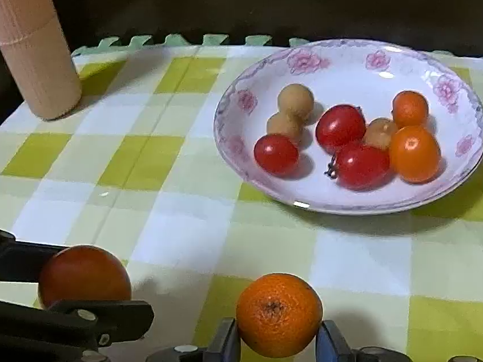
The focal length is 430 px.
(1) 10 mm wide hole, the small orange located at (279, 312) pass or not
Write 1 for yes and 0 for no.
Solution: 0
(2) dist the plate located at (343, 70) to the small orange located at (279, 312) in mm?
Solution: 255
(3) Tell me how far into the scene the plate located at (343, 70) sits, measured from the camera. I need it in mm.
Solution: 328
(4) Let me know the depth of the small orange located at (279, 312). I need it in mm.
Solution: 136
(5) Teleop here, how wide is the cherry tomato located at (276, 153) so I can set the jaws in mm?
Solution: 28
